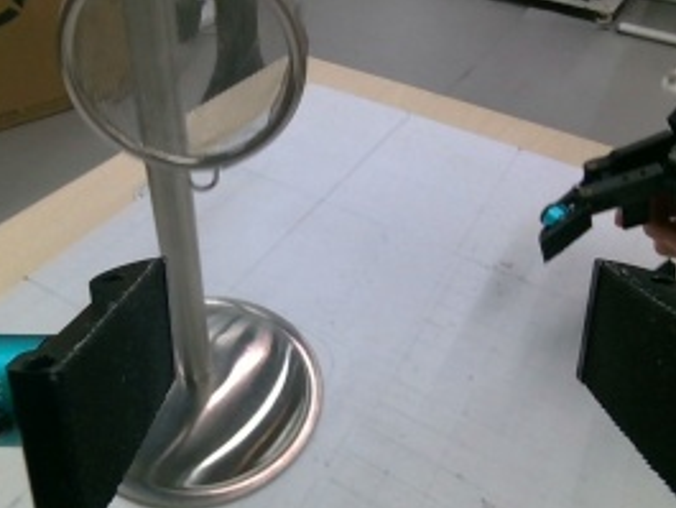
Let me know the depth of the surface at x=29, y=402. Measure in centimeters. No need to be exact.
6 centimeters

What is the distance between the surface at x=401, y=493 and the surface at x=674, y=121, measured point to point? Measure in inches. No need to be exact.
10 inches

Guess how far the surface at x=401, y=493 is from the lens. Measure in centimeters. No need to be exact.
30 centimeters

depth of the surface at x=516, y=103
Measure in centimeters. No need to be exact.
214 centimeters

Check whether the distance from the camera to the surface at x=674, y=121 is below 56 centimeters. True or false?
True

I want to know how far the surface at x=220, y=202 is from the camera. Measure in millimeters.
473 millimeters

